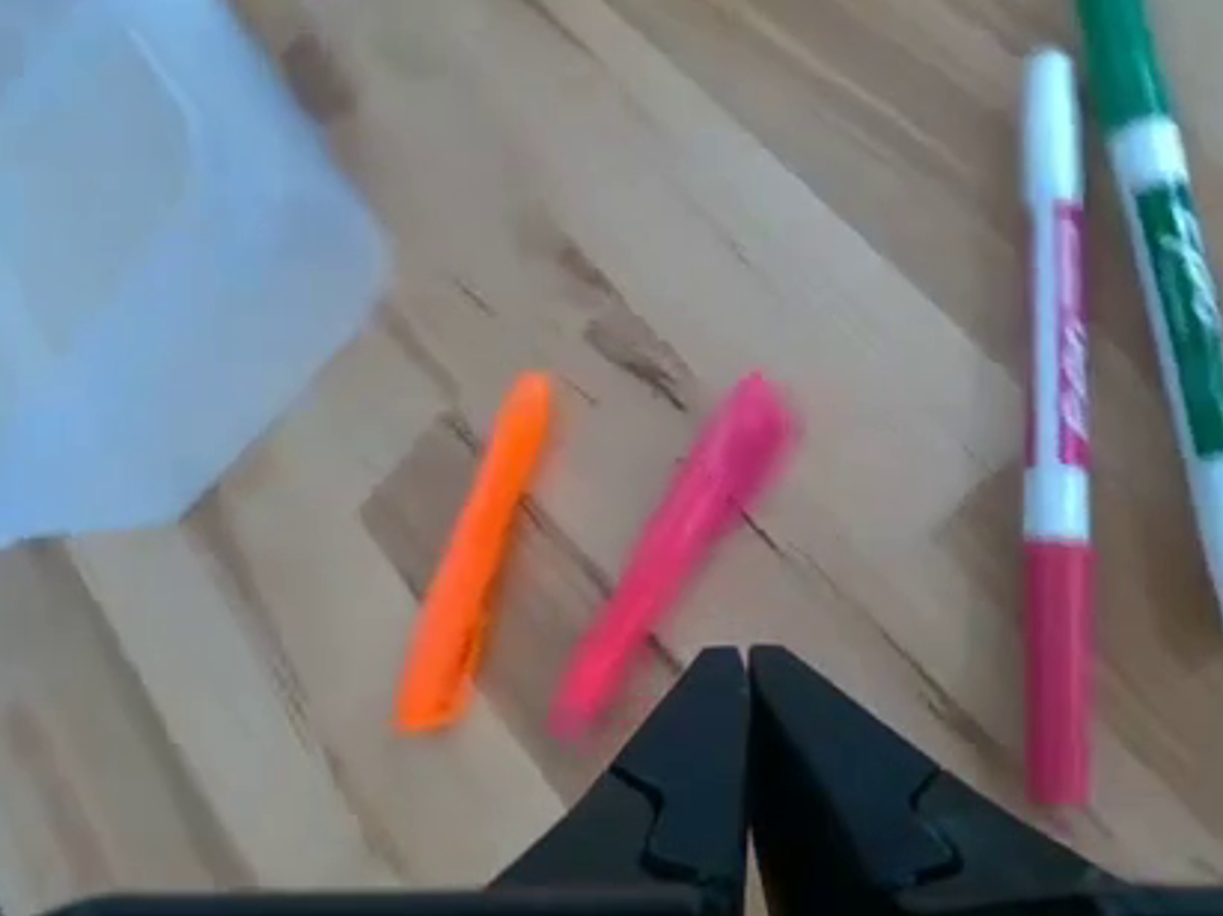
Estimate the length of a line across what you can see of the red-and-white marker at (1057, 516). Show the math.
Real size: about 13.6 cm
Endpoints: (1057, 52), (1057, 804)
Size in pixels = 804 - 52 = 752 px
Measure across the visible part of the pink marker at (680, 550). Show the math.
Real size: about 8.7 cm
Endpoints: (572, 736), (775, 389)
Size in pixels = sqrt((775 - 572)^2 + (736 - 389)^2) = 402 px
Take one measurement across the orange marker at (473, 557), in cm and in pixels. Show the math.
Real size: about 8.5 cm
Endpoints: (422, 729), (528, 376)
Size in pixels = sqrt((528 - 422)^2 + (729 - 376)^2) = 369 px
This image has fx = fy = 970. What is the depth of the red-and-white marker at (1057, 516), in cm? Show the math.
Distance from the camera = focal length * real size / size in pixels = 970 * 13.6 / 752 = 17.5 cm
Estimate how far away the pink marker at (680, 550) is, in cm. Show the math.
Distance from the camera = focal length * real size / size in pixels = 970 * 8.7 / 402 = 21.0 cm
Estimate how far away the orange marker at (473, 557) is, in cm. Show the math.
Distance from the camera = focal length * real size / size in pixels = 970 * 8.5 / 369 = 22.3 cm
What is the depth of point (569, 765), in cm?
21.6
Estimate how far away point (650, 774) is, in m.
0.07
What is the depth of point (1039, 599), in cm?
17.1
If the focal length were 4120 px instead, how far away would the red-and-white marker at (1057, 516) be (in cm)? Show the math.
Distance from the camera = focal length * real size / size in pixels = 4120 * 13.6 / 752 = 74.5 cm
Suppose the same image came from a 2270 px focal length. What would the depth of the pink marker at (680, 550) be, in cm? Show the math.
Distance from the camera = focal length * real size / size in pixels = 2270 * 8.7 / 402 = 49.1 cm
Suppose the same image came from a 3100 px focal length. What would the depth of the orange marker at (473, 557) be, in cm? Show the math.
Distance from the camera = focal length * real size / size in pixels = 3100 * 8.5 / 369 = 71.4 cm
